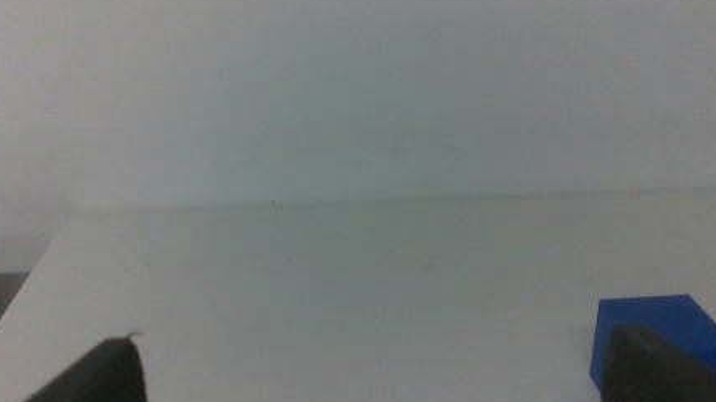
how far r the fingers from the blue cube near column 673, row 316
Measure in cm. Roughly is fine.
About 32 cm.
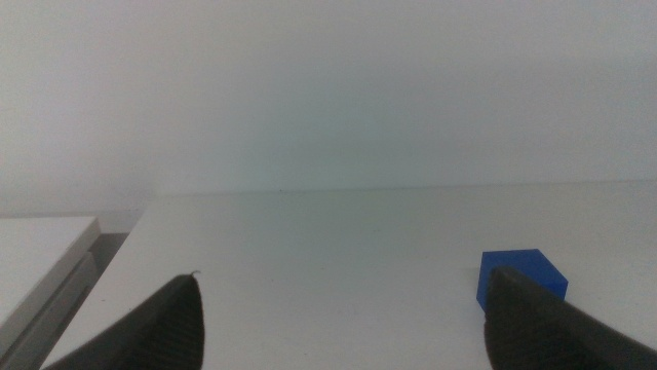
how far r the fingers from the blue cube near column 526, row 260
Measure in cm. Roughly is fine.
About 32 cm.
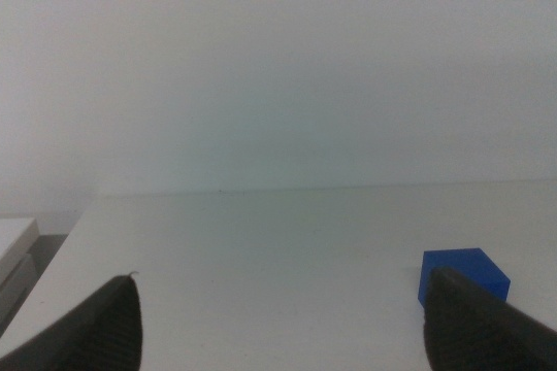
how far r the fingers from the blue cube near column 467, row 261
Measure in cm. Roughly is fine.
About 32 cm.
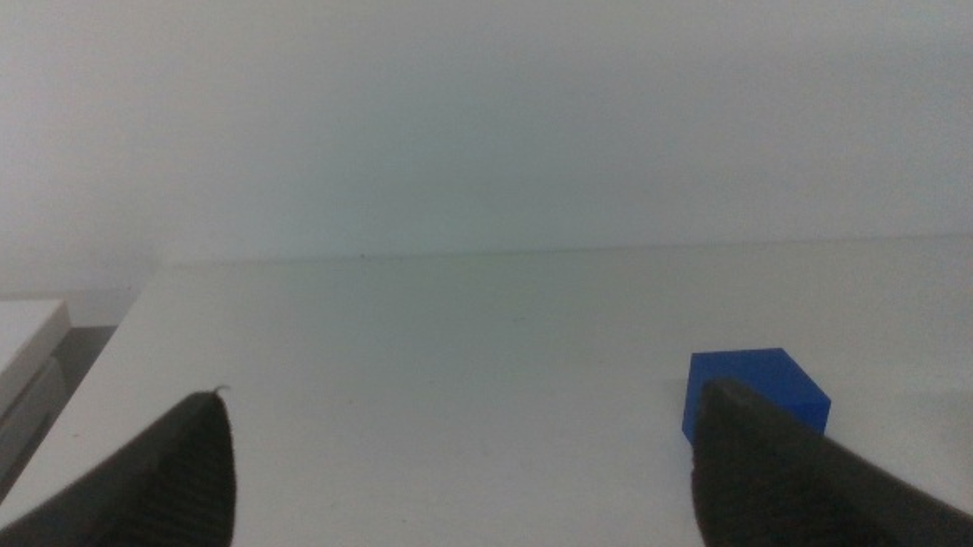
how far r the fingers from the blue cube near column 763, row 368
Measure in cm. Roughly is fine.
About 32 cm.
